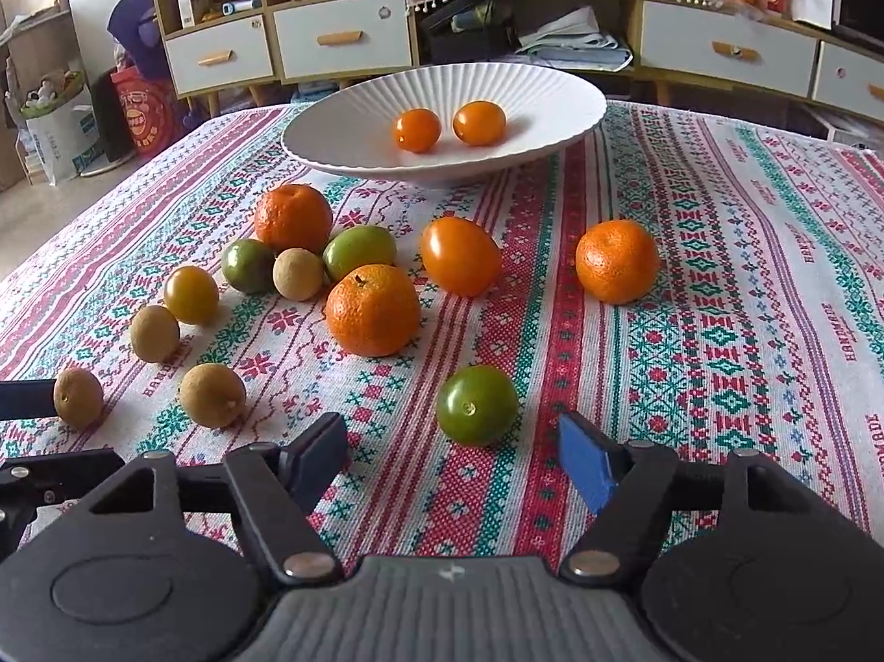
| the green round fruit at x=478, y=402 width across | 26 mm |
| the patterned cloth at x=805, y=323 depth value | 180 mm |
